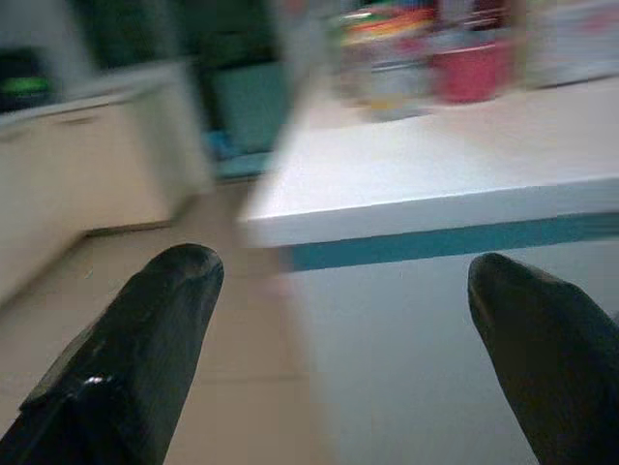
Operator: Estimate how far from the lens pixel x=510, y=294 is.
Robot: 3.3 inches
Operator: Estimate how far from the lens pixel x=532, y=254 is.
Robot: 12.6 inches
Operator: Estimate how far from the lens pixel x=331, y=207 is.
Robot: 14.0 inches
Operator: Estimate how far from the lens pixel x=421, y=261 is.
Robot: 13.2 inches
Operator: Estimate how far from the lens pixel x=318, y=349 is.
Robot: 16.0 inches
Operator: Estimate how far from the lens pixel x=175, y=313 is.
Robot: 2.9 inches
